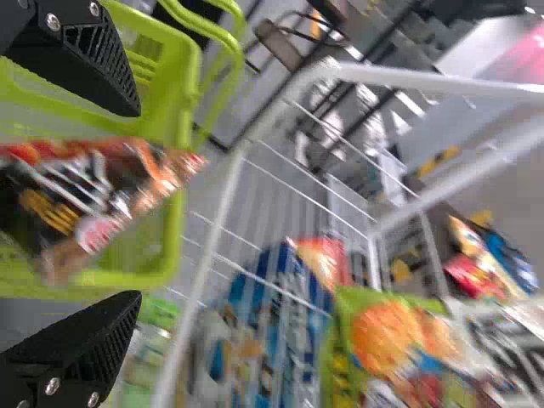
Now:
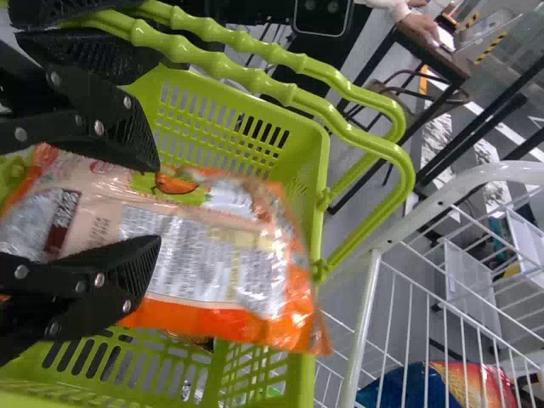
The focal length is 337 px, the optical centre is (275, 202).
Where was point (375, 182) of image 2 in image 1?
[268, 123]
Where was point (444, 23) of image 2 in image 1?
out of view
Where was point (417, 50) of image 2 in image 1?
out of view
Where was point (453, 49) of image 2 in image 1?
out of view
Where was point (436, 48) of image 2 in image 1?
out of view
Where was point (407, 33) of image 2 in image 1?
out of view
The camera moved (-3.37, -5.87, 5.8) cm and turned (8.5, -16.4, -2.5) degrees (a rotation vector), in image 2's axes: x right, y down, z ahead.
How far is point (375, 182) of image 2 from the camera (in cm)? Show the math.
Match in image 1: (268, 123)
Lens distortion: small
With the camera's turn undone = (268, 123) rotated by (-8.5, 16.4, 2.5) degrees = (368, 175)
Parallax in x = 368 - 375 = -7 px, too small to triangulate
Depth by eye ≈ 239.4 cm
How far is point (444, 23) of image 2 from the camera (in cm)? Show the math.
Match in image 1: out of view, so can't triangulate
Depth by eye ≈ 175.5 cm
